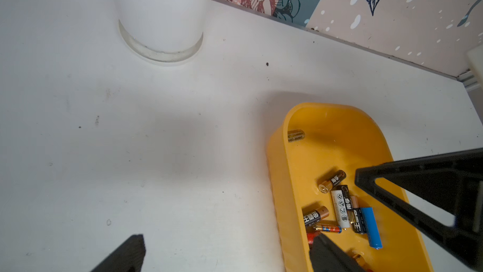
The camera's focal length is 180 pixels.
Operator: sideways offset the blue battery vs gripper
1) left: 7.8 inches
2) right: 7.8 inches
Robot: 2
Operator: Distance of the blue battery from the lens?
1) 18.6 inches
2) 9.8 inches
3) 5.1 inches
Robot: 2
